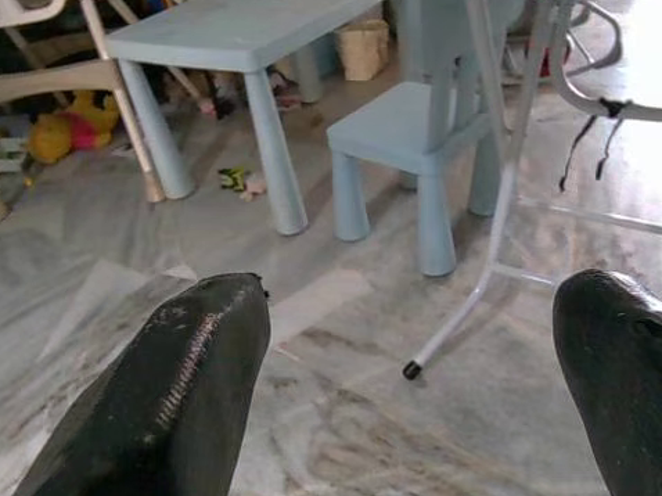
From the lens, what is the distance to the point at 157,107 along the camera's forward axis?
147.1cm

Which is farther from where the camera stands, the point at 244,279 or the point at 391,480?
the point at 391,480

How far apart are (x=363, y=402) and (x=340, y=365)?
0.099 meters

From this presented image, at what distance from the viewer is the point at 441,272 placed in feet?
3.804

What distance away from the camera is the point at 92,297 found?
4.366 ft

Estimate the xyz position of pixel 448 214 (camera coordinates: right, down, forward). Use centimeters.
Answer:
(23.2, -6.7, 111.0)

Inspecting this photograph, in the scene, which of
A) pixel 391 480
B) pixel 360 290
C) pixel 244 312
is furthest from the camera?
pixel 360 290

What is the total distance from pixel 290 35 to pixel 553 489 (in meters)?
0.981

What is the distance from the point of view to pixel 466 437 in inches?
34.46

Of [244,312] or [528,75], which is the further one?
[528,75]

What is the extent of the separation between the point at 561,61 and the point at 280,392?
0.722 m

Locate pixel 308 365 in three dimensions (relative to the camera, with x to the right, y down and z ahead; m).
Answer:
(-0.041, 0.217, 1.051)

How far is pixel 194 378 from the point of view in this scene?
0.222ft

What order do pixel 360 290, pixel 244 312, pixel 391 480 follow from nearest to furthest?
pixel 244 312 < pixel 391 480 < pixel 360 290

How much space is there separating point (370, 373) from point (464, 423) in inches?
7.66

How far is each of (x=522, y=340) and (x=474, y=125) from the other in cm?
43.6

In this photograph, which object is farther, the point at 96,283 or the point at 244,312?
the point at 96,283

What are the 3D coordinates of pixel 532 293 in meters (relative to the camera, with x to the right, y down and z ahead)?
(0.400, 0.089, 1.092)

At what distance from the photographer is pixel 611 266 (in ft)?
3.644

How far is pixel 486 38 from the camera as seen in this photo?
30.20 inches

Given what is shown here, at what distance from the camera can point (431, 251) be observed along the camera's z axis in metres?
1.136

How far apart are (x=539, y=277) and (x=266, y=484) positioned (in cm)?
55.8

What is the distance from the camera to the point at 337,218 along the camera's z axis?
1303mm
